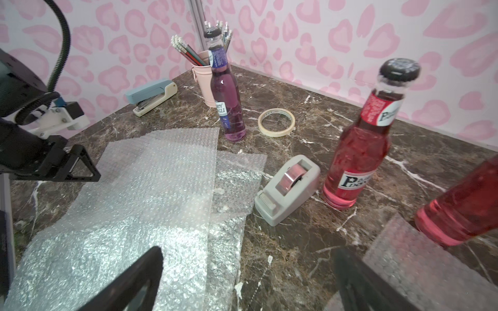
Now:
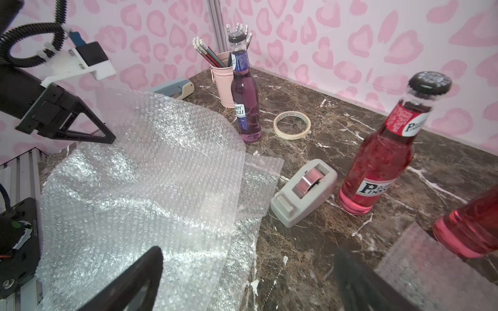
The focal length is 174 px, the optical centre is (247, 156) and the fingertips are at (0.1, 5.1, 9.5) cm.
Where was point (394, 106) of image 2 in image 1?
[368, 96]
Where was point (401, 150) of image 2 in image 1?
[377, 140]
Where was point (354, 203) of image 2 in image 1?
[338, 197]
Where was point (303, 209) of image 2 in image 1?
[287, 206]
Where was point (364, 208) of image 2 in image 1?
[347, 202]
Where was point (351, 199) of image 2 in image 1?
[334, 193]
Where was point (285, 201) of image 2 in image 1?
[268, 199]
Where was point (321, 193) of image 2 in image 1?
[304, 189]
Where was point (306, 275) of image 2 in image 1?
[291, 273]
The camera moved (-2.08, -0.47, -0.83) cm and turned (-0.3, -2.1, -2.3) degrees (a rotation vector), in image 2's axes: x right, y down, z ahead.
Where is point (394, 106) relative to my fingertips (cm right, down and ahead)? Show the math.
Match in image 1: (368, 96)
Lens distortion: small
Corrected for the turn = (368, 96) rotated by (0.3, 2.1, 2.3) degrees = (380, 99)
Disparity in x = 380 - 394 = -14 px
Pixels from centre = 380 - 247 = 133 px
Depth = (focal length · move right - pixels from centre · move ahead) / disparity = (174 · (-2.08) - 133 · (-0.83)) / (-14) = (-361.92 - (-110.39)) / (-14) = -251.53 / (-14) = 18.0 cm
Right of the camera ≈ 15.3 cm
Down from the camera ≈ -4.8 cm
Offset = (right, down, depth) - fingertips = (15.3, -4.8, 18.0) - (0.1, 5.1, 9.5) = (15.2, -9.9, 8.5) cm
If I closed now, would that point be between the fingertips? no
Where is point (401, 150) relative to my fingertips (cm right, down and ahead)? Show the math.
Match in image 1: (377, 140)
Lens distortion: small
Corrected for the turn = (377, 140) rotated by (0.3, 2.1, 2.3) degrees = (388, 144)
Disparity in x = 388 - 401 = -13 px
Pixels from centre = 388 - 247 = 141 px
Depth = (focal length · move right - pixels from centre · move ahead) / disparity = (174 · (-2.08) - 141 · (-0.83)) / (-13) = (-361.92 - (-117.03)) / (-13) = -244.89 / (-13) = 18.8 cm
Right of the camera = (x - centre x) · depth / focal length = (401 - 247) · 18.8 / 174 = 16.6 cm
Down from the camera = (y - centre y) · depth / focal length = (150 - 156) · 18.8 / 174 = -0.6 cm
Offset = (right, down, depth) - fingertips = (16.6, -0.6, 18.8) - (0.1, 5.1, 9.5) = (16.5, -5.7, 9.3) cm
If I closed now, would that point be between the fingertips? no
